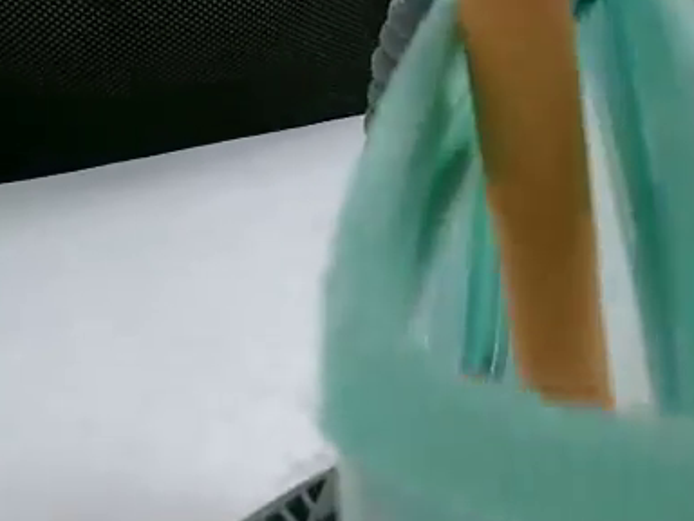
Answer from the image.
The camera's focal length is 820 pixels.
**Question:** For this image, determine the depth of the spot at column 257, row 265. Roughly is fine. Answer in a sentence.
**Answer:** From the lens, the spot at column 257, row 265 is about 303 millimeters away.

**Question:** i need the depth for the spot at column 275, row 478
Roughly is fine. Answer in a sentence.
**Answer:** As far as I can tell, the spot at column 275, row 478 is 247 millimeters from the camera.

**Question:** In terms of distance to the camera, which is greater: the spot at column 205, row 167 or the spot at column 67, row 407? Answer in a sentence.
**Answer:** When the spot at column 205, row 167 and the spot at column 67, row 407 are compared by camera distance, the farther is the spot at column 205, row 167.

